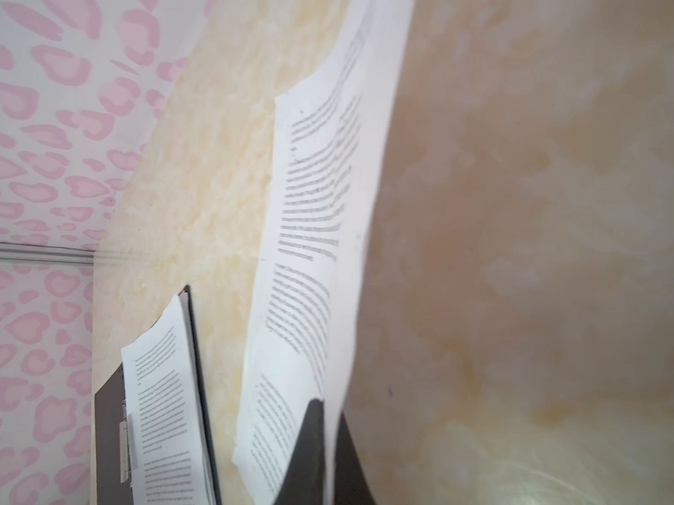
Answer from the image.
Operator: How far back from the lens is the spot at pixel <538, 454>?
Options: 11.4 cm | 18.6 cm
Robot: 11.4 cm
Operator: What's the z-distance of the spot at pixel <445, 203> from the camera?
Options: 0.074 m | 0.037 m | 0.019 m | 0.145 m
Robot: 0.145 m
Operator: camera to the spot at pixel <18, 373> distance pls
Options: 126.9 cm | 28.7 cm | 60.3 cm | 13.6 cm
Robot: 60.3 cm
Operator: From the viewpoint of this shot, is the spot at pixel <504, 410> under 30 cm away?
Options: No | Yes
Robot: Yes
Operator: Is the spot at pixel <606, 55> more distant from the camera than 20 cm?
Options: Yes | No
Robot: No
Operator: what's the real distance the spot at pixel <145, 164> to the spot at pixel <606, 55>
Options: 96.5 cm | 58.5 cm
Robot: 58.5 cm
